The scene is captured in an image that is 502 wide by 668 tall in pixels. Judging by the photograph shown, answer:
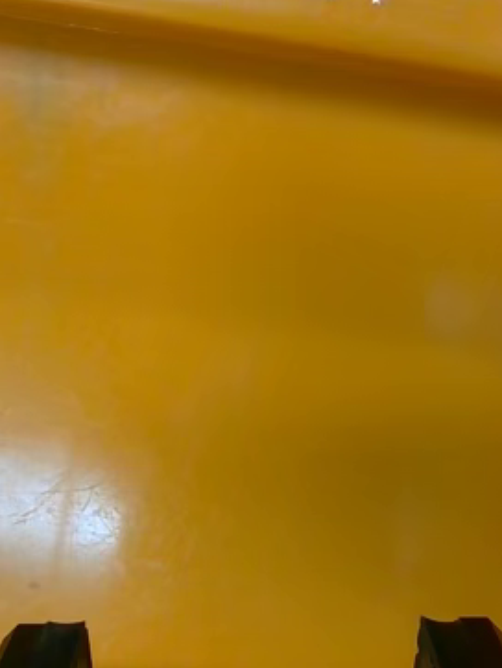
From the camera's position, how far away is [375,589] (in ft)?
0.888

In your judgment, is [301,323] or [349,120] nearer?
[349,120]

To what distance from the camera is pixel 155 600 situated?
0.268 metres

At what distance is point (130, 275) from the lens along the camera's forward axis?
22.0 centimetres

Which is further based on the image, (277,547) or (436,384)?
(277,547)

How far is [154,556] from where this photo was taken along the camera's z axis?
260 millimetres

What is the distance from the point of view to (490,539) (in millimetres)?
264

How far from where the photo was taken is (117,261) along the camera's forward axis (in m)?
0.218

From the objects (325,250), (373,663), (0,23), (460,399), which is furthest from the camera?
(373,663)

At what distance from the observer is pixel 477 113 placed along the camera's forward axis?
0.675ft

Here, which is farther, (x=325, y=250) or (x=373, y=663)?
(x=373, y=663)

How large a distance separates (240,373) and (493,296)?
0.275ft

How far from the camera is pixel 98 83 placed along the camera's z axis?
0.198 m

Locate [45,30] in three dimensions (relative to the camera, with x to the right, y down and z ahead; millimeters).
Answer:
(-56, -82, 192)

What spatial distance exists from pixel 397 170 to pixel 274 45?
0.255 ft

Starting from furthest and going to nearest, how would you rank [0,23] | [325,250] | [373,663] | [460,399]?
1. [373,663]
2. [460,399]
3. [325,250]
4. [0,23]

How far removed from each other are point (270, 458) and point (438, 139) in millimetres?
116

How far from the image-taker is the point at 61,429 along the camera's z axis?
0.785 ft

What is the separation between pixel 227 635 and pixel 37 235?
164mm

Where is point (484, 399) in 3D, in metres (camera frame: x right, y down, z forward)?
(0.078, 0.022, 0.242)

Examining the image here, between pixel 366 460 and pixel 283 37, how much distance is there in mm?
153

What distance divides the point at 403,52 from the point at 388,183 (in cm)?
7.4

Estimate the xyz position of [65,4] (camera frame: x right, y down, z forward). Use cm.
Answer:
(-3.5, -6.3, 13.5)
